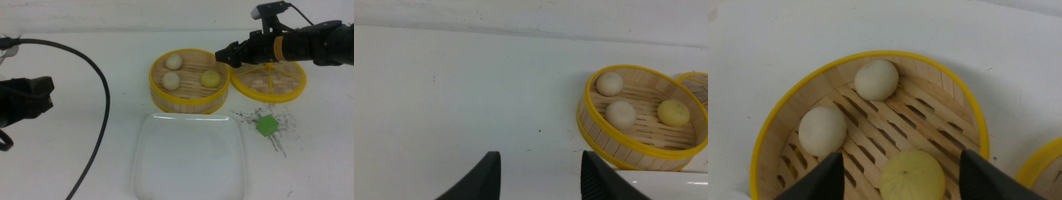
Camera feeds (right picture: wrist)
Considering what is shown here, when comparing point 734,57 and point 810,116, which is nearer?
point 810,116

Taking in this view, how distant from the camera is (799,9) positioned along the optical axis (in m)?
0.554

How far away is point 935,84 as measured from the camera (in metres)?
0.286

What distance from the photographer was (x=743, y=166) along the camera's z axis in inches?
12.96

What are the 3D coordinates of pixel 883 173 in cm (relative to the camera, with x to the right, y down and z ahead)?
(-0.1, 6.3, 21.7)

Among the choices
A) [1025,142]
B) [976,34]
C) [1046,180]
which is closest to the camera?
[1046,180]

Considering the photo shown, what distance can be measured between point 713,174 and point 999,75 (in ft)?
1.296

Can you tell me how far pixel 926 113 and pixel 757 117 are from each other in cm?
25.7

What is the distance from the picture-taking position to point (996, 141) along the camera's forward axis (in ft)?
0.896

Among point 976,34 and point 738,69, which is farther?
point 738,69

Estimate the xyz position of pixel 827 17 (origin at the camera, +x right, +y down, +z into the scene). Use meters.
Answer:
(-0.114, -0.164, 0.508)

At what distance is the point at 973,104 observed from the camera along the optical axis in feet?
0.753

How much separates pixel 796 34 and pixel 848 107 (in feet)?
0.855

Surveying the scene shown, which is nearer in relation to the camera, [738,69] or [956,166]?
[956,166]

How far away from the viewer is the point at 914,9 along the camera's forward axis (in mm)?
456

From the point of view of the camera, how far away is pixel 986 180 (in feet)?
0.283

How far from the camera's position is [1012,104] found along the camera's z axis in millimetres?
295

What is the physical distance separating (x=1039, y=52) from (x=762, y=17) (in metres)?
0.548

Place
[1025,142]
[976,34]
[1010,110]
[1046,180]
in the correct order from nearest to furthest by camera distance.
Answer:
[1046,180], [1025,142], [1010,110], [976,34]

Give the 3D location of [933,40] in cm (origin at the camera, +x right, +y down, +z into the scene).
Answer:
(7.5, -9.3, 39.3)

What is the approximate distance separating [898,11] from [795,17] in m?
0.226

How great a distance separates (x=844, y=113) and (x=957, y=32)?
22.0cm

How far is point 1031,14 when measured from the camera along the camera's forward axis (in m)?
0.380
